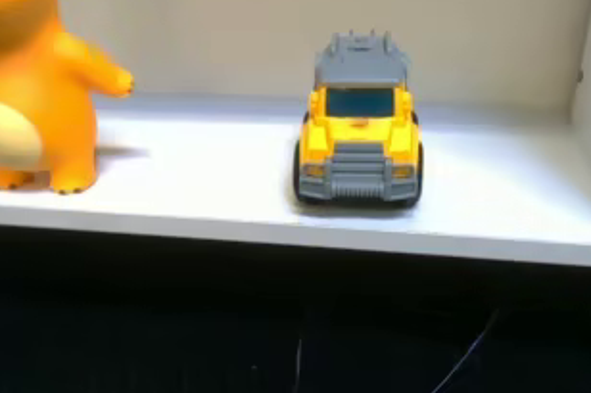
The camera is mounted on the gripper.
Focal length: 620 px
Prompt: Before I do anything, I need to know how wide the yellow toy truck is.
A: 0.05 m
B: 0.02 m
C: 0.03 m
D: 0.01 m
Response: A: 0.05 m

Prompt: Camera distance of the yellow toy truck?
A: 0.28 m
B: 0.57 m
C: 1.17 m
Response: A: 0.28 m

